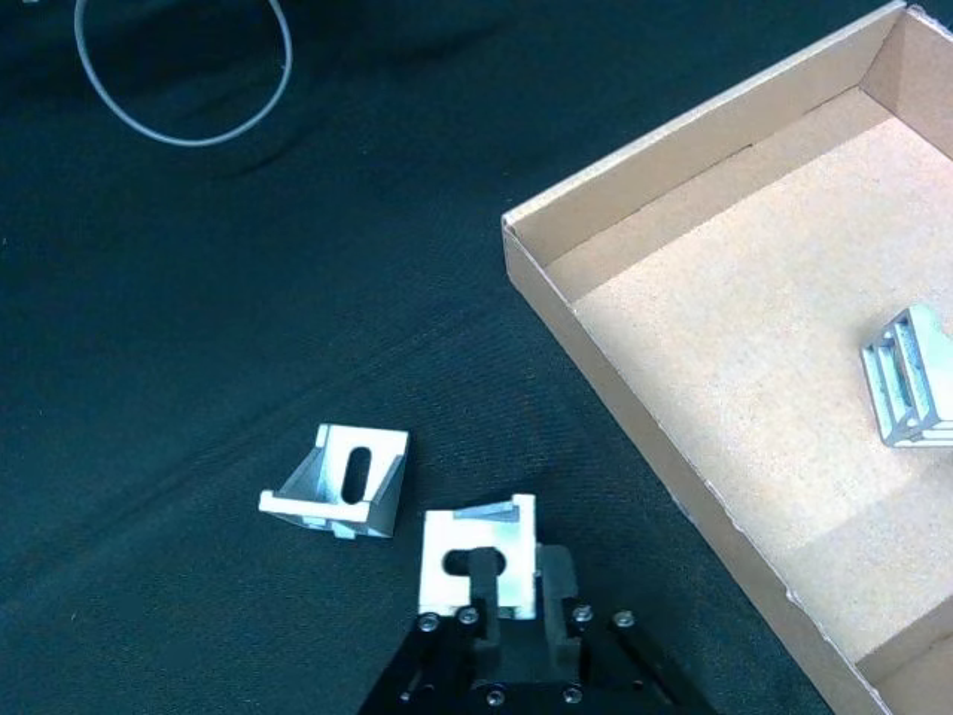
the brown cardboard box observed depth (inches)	9.5
